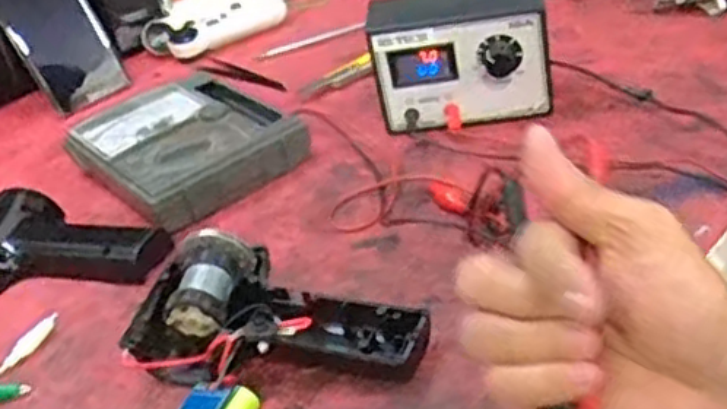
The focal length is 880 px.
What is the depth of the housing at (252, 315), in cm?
45.8
